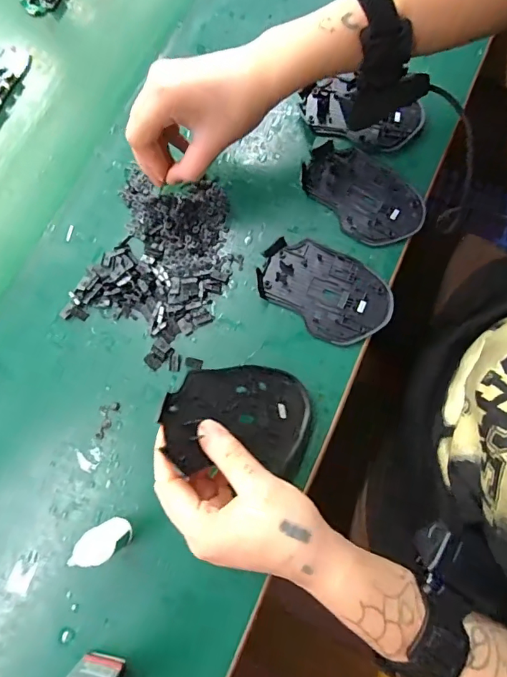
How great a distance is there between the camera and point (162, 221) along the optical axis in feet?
1.297

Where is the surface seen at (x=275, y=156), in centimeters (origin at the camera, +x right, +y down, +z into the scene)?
(2.2, -17.2, 40.6)

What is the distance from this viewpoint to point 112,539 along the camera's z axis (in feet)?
1.072

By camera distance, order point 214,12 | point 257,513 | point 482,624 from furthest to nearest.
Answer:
point 214,12, point 482,624, point 257,513

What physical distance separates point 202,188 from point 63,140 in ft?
0.482

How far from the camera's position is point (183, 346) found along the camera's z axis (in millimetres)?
378

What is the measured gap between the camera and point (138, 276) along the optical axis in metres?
0.387

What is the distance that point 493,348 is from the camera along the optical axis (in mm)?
364

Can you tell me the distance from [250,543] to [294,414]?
0.314 feet

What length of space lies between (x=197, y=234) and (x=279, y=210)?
78mm

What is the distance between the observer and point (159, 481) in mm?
301

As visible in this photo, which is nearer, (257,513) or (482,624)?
(257,513)

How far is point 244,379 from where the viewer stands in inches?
13.30

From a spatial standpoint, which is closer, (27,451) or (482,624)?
(482,624)

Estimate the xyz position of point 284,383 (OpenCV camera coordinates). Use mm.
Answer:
(25, 34, 350)

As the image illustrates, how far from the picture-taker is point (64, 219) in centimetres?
41.0

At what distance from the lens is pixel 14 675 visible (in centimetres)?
34.7

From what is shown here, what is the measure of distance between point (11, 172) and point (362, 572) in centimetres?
44.8

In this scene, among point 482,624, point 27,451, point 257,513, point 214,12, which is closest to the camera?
point 257,513

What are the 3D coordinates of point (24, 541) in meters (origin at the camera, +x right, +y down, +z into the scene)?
(-0.170, 0.149, 0.361)

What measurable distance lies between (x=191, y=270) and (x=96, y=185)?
12.6 cm

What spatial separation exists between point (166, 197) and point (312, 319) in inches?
6.75

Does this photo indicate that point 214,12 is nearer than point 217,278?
No
